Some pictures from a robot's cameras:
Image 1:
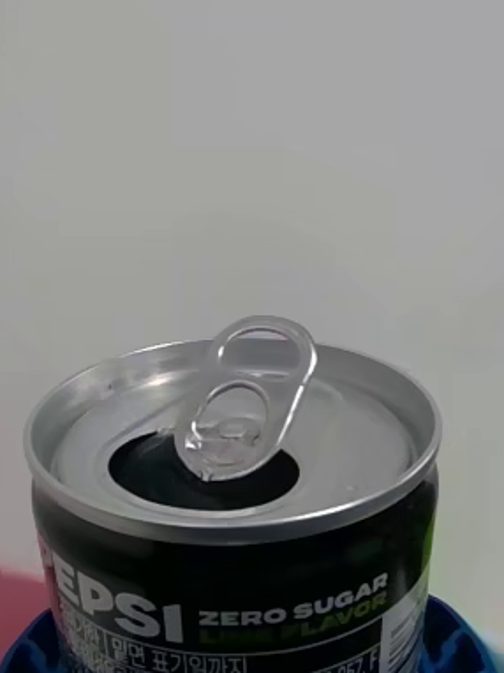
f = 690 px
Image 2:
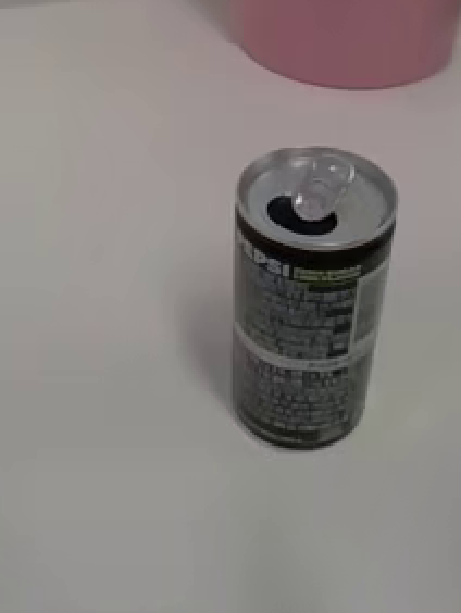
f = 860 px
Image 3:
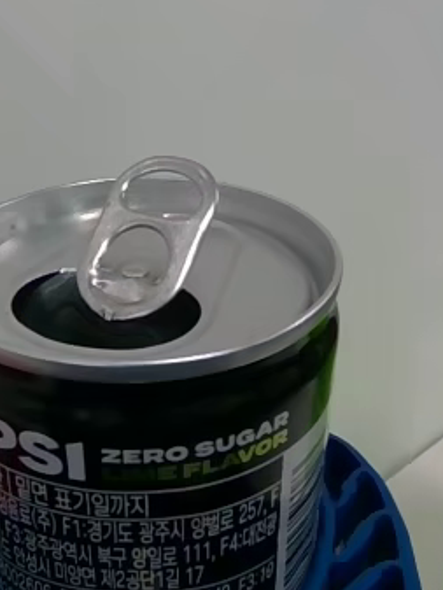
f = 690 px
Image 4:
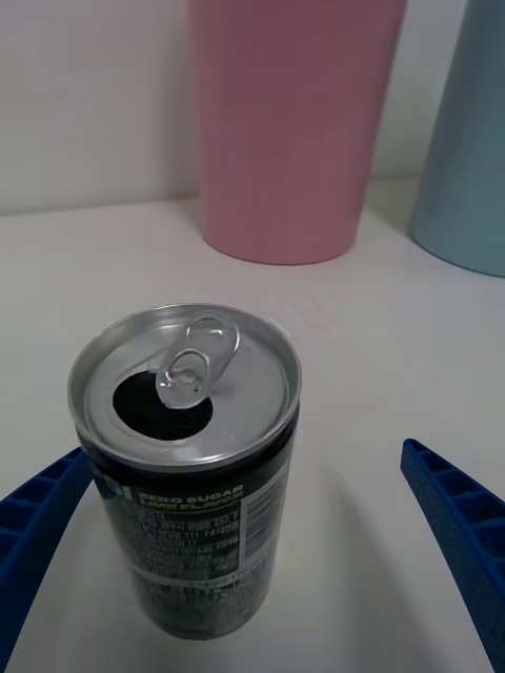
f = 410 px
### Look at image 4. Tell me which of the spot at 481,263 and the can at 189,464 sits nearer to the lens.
The can at 189,464, I think.

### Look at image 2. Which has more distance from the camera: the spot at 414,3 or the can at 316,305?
The spot at 414,3 is further away.

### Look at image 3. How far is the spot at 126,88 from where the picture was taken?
Somewhere near 0.28 m.

